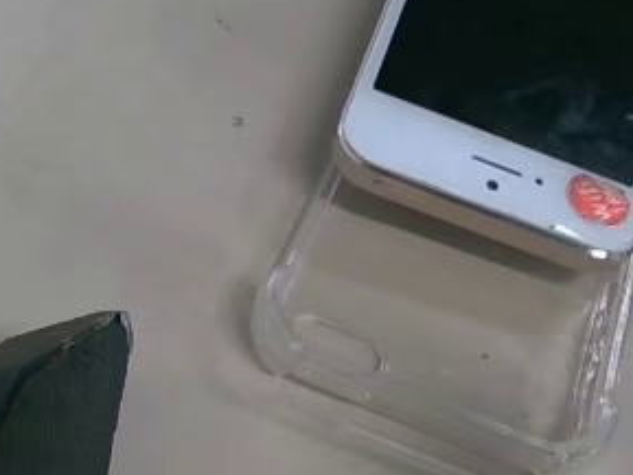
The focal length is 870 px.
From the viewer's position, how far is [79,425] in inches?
3.36

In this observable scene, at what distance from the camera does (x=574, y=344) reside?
0.472 ft

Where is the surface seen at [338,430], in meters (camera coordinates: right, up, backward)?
(0.003, -0.029, -0.128)

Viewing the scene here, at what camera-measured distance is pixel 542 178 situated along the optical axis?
15.1cm

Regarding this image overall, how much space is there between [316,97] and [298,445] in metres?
0.069

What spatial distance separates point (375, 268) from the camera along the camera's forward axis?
14.6cm

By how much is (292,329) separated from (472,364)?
3.0 cm

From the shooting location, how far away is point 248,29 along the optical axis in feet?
0.562

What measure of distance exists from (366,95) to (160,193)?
4.0cm

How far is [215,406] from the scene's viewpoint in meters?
0.127

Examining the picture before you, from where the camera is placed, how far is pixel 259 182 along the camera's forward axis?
15.2cm

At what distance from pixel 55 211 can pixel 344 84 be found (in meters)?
0.060

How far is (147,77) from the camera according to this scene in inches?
6.32

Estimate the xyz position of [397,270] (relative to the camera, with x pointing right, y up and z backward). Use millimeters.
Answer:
(14, -6, -147)

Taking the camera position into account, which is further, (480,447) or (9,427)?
(480,447)

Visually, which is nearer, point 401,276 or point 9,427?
point 9,427
